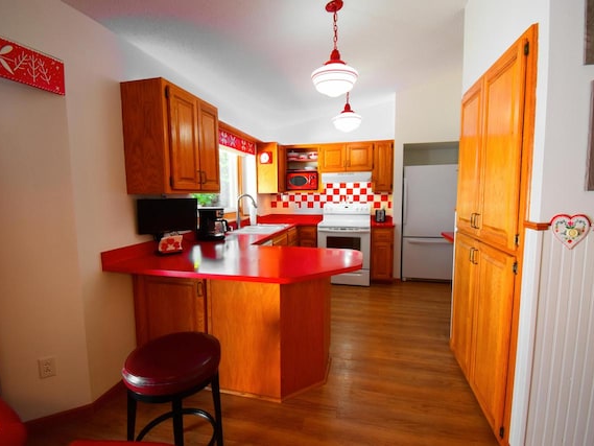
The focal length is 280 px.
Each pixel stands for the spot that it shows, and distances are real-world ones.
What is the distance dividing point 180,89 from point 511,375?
2.49 meters

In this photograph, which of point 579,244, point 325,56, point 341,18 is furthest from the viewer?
point 325,56

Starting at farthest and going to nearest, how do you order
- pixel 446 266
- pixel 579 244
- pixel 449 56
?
pixel 446 266, pixel 449 56, pixel 579 244

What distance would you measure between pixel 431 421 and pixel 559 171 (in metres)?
1.42

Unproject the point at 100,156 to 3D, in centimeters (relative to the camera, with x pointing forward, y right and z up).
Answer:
(167, -118, 40)

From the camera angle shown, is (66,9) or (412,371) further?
(412,371)

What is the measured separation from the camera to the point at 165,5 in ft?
4.98

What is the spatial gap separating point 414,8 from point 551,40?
1.19 m

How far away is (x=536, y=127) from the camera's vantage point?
117cm

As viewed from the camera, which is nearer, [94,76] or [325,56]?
[94,76]

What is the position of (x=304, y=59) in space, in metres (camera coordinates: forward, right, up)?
(2.37, 0.06, 1.39)

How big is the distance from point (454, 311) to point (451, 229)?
1.92m

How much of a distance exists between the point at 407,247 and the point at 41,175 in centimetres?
391

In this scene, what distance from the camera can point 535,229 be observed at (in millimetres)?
1151

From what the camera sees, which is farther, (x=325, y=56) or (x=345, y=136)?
(x=345, y=136)

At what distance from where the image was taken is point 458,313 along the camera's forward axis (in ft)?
6.82

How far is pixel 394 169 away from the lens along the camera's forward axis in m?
4.01

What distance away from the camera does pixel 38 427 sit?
149cm

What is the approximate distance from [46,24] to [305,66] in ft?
5.89

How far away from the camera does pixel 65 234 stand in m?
1.49

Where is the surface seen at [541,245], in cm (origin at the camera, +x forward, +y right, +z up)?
(115, 99, -9)

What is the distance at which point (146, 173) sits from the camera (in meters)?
1.82

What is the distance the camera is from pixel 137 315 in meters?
1.91
